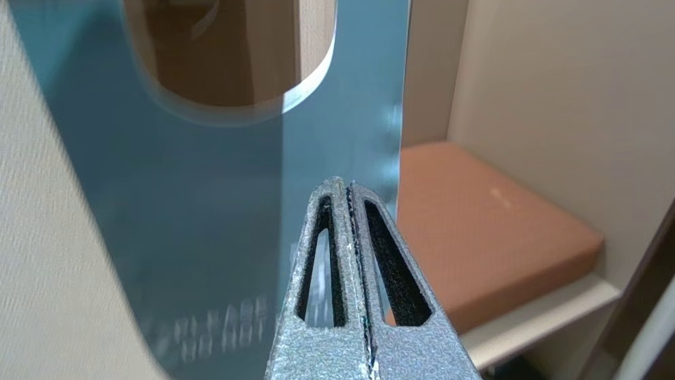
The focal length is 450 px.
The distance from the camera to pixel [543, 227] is 80.9 centimetres.
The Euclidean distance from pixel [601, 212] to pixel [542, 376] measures 42.8 centimetres.
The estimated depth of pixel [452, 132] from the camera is 107.3 centimetres.
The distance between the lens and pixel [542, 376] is 100.2 centimetres.
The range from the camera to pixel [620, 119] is 73.8 centimetres.
